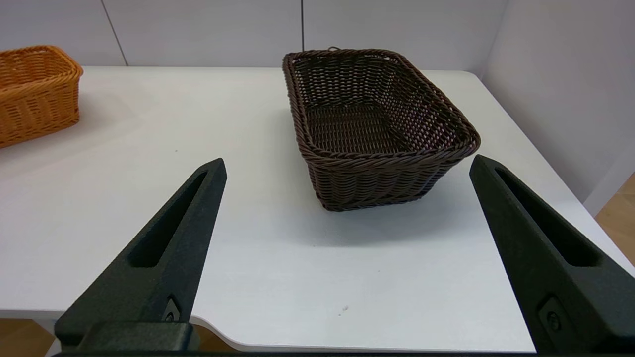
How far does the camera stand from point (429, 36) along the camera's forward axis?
0.682m

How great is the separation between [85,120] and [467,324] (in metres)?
0.686

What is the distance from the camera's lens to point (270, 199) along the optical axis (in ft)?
1.421

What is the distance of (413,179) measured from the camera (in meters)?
0.366

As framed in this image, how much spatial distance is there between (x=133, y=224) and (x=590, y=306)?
1.394 feet

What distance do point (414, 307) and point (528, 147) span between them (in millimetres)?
388

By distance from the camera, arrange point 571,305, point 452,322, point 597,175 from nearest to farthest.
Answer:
point 571,305 < point 452,322 < point 597,175

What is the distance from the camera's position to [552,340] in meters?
0.078

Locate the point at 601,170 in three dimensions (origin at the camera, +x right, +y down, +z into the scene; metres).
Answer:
(0.449, -0.028, 0.432)

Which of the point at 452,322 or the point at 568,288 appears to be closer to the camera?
the point at 568,288

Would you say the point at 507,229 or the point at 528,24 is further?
the point at 528,24

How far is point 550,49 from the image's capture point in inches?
20.49

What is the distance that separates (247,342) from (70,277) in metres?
0.215

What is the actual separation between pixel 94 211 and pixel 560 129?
2.387ft

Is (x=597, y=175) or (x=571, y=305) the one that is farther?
(x=597, y=175)

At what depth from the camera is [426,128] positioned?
0.443m

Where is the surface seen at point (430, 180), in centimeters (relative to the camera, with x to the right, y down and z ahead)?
(17.0, -1.1, 37.9)

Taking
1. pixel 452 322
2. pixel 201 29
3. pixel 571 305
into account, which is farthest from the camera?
pixel 201 29

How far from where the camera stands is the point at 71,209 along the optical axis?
418 mm

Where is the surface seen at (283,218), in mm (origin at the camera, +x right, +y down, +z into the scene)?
(-7, 37, 407)

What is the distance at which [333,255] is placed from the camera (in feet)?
1.204

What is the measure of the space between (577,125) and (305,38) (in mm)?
531

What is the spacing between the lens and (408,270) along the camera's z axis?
0.349 meters
